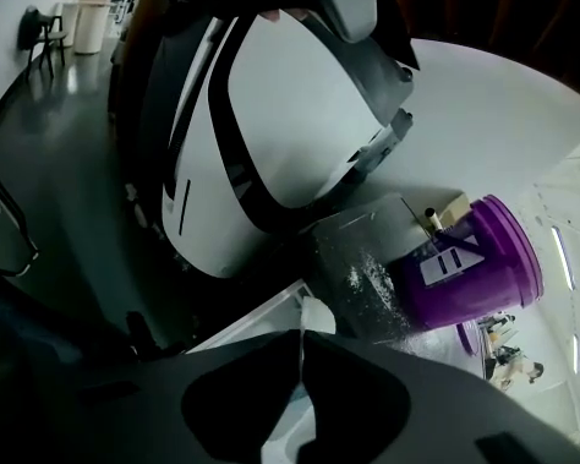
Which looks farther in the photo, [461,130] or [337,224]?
[461,130]

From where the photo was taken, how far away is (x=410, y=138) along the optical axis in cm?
111.0

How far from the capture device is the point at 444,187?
41.73 inches

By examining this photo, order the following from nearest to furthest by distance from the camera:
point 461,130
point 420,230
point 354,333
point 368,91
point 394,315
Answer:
point 354,333, point 394,315, point 368,91, point 420,230, point 461,130

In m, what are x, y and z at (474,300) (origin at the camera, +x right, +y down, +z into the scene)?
(0.218, 0.080, 0.150)

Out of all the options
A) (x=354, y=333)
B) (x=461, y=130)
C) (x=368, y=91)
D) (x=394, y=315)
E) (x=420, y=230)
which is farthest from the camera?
(x=461, y=130)

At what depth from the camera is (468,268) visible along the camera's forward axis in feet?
0.51

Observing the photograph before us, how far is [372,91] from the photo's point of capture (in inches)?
10.29

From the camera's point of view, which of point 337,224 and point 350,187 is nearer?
point 337,224

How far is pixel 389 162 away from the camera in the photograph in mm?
1265

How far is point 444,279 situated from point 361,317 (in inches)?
5.24

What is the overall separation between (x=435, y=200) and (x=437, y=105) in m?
0.68

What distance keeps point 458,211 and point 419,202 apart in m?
0.32

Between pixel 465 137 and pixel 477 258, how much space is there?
4.504 ft

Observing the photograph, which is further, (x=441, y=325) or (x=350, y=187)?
(x=350, y=187)

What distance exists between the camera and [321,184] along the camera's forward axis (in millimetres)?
409

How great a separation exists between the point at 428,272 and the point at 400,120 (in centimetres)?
92.3

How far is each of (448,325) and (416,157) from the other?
4.440ft

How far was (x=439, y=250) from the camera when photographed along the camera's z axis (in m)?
0.20

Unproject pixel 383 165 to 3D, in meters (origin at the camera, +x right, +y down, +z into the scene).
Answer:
(0.725, -0.528, 1.302)

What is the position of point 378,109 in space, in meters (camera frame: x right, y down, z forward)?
(0.169, -0.244, 0.303)

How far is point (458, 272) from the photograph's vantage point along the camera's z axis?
0.544 feet

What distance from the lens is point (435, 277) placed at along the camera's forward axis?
191mm
